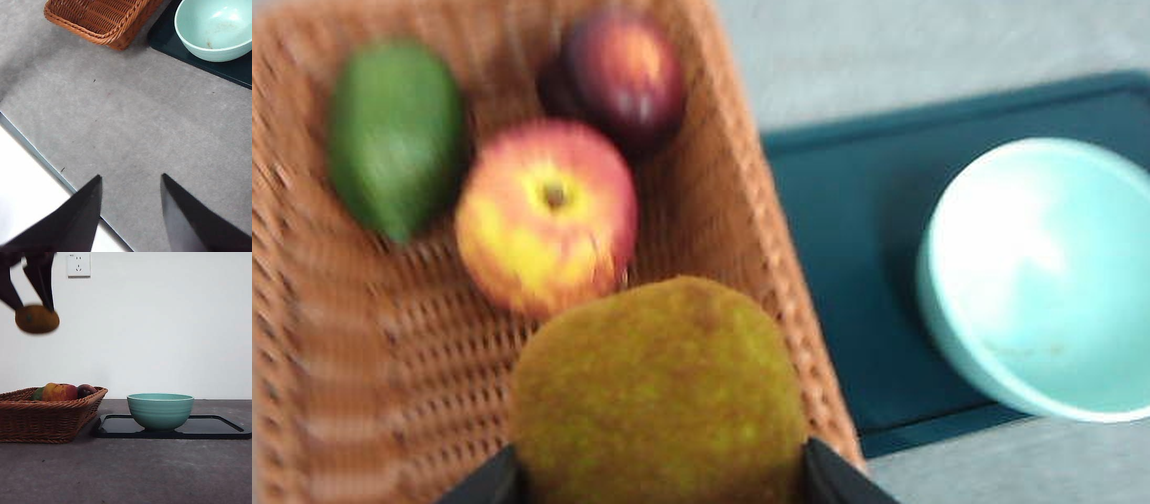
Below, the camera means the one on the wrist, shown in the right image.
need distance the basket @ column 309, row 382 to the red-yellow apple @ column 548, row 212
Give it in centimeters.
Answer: About 10.2 centimeters, straight-line.
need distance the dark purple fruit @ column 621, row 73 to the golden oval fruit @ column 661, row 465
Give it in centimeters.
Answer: About 21.8 centimeters, straight-line.
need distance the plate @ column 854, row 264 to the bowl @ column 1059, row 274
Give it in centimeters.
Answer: About 9.7 centimeters, straight-line.
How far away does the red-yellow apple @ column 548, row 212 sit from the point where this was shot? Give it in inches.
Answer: It's about 10.5 inches away.
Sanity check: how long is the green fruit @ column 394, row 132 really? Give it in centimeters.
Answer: Roughly 8.1 centimeters.
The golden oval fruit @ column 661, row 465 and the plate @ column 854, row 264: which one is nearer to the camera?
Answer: The golden oval fruit is closer.
